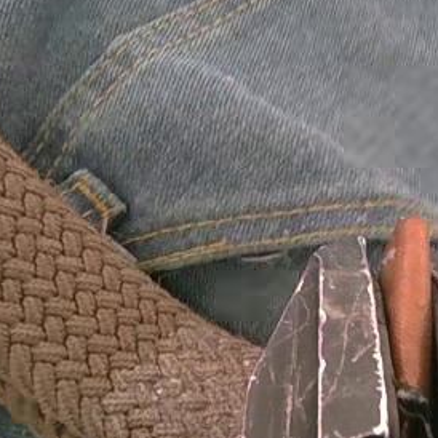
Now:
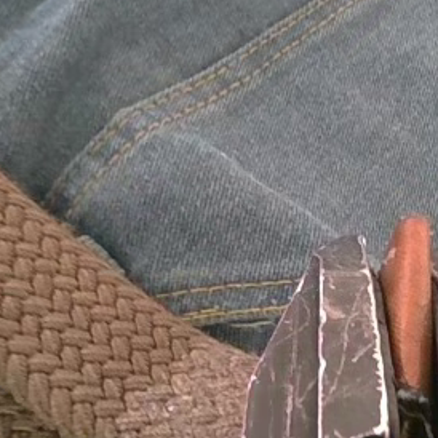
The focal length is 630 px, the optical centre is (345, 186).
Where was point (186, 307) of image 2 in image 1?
[192, 242]
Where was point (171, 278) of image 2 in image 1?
[176, 211]
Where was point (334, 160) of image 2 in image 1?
[354, 81]
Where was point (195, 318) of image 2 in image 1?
[203, 254]
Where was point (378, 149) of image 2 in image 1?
[401, 67]
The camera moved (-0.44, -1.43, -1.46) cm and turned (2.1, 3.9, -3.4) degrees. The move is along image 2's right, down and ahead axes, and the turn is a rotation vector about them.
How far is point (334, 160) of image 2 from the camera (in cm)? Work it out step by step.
In image 1: (354, 81)
Lens distortion: small
With the camera's turn undone = (354, 81) rotated by (-2.1, -3.9, 3.4) degrees = (317, 104)
Disparity in y = 104 - 160 = -56 px
Pixels from centre = 104 - 186 = -82 px
Depth = (focal length × move down - pixels from centre × move ahead) / disparity = (630 × (-1.43) - (-82) × (-1.46)) / (-56) = (-900.9 - 119.72) / (-56) = -1020.62 / (-56) = 18.2 cm
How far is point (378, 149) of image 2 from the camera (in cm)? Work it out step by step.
In image 1: (401, 67)
Lens distortion: small
With the camera's turn undone = (401, 67) rotated by (-2.1, -3.9, 3.4) degrees = (364, 93)
Disparity in y = 93 - 149 = -56 px
Pixels from centre = 93 - 186 = -93 px
Depth = (focal length × move down - pixels from centre × move ahead) / disparity = (630 × (-1.43) - (-93) × (-1.46)) / (-56) = (-900.9 - 135.78) / (-56) = -1036.68 / (-56) = 18.5 cm
